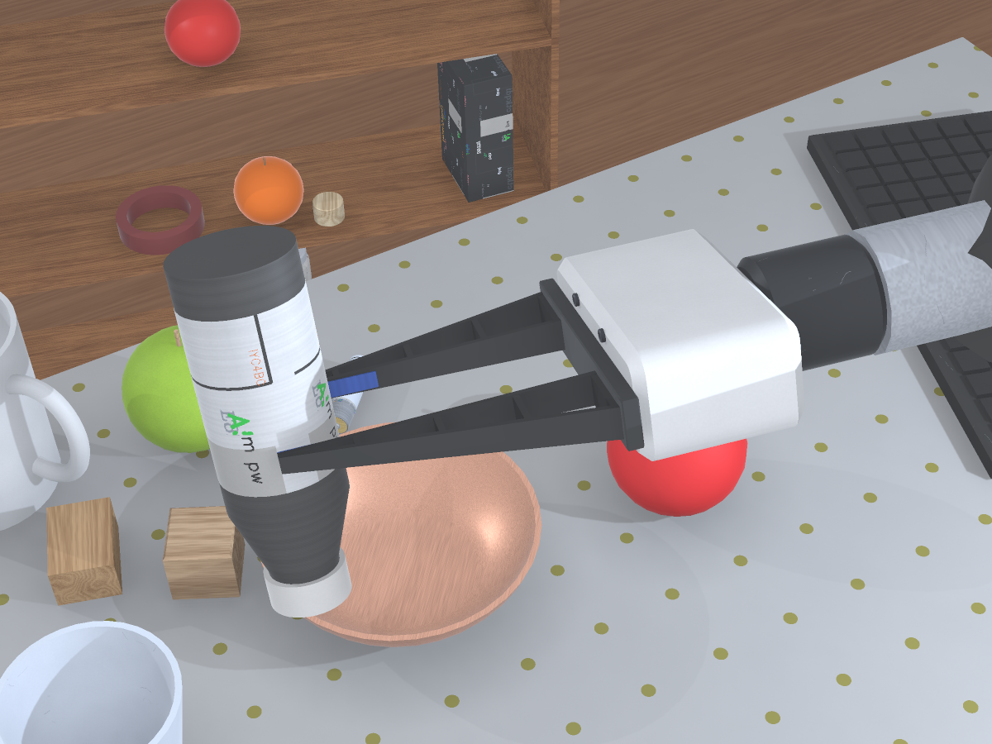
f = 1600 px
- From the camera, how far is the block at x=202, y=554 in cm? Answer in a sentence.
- The block at x=202, y=554 has a depth from the camera of 79.1 cm.
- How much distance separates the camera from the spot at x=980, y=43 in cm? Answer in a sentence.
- The z-distance from the camera to the spot at x=980, y=43 is 261.4 cm.
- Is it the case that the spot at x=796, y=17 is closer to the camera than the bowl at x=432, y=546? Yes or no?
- No.
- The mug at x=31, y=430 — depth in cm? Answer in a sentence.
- Seen from the camera, the mug at x=31, y=430 lies at a depth of 83.1 cm.
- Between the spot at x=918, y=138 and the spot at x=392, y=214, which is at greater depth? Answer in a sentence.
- Looking at the spot at x=918, y=138 and the spot at x=392, y=214, the one further back is the spot at x=392, y=214.
